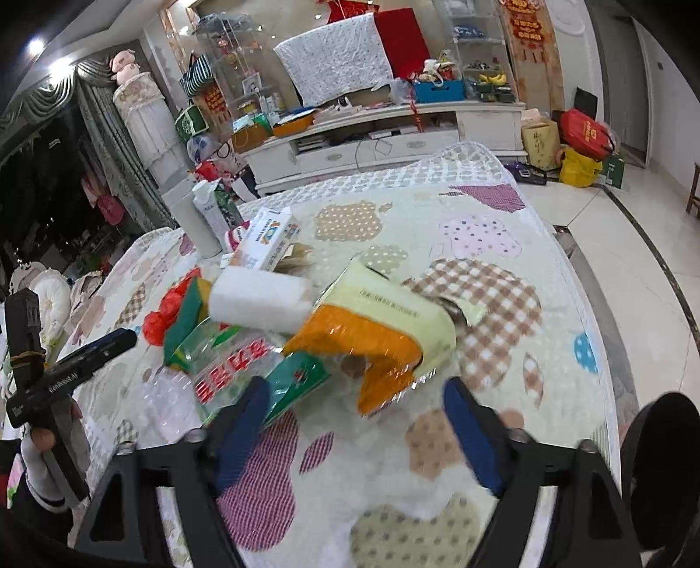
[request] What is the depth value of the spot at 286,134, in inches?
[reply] Around 56.7 inches.
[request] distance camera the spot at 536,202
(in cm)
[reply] Around 105.1 centimeters.
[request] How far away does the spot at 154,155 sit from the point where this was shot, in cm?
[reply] Around 157.2 centimeters.
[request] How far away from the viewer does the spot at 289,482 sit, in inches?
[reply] Around 6.2 inches.
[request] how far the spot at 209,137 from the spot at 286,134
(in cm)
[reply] Around 89.0 centimeters.
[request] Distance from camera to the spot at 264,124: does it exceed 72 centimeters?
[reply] Yes.
